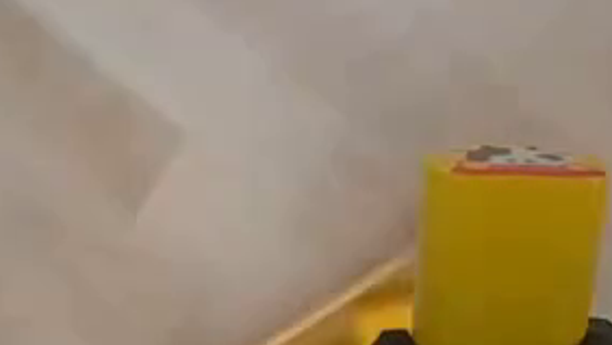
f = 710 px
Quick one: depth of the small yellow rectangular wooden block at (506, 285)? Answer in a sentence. That's 90 millimetres.
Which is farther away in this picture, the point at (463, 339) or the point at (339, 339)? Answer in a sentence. The point at (339, 339) is further away.
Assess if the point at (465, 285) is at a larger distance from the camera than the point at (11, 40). No.
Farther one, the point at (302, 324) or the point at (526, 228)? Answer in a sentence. The point at (302, 324) is farther.
